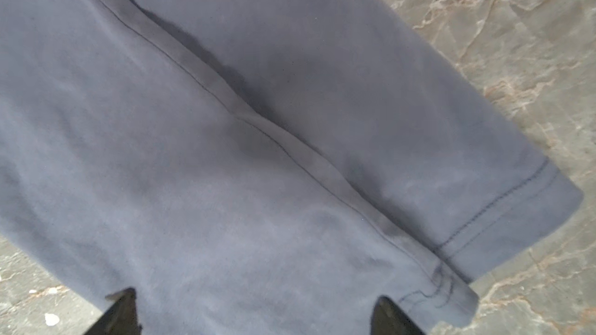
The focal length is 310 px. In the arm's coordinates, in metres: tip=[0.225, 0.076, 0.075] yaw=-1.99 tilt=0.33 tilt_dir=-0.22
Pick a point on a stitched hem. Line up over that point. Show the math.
Stitched hem: at (505, 220)
Going straight down, the gripper lands at: (263, 223)
Offset right in the picture ~ 0.120 m
Offset up in the picture ~ 0.000 m
Picture right, in the arm's axes = (cos(yaw), sin(yaw)) = (cos(-1.99), sin(-1.99)) = (-0.407, -0.913)
Picture up, in the arm's axes = (-sin(yaw), cos(yaw)) = (0.913, -0.407)
Move = offset right * picture right + offset up * picture up = 0.120 * (-0.407, -0.913) + 0.000 * (0.913, -0.407) = (-0.049, -0.110) m
Target = tip + move = (0.225, 0.076) + (-0.049, -0.110) = (0.176, -0.034) m
Length of the move = sqrt((-0.049)**2 + (-0.110)**2) = 0.120 m
Already lined up (within 0.02 m)? 0.120 >= 0.02, so no
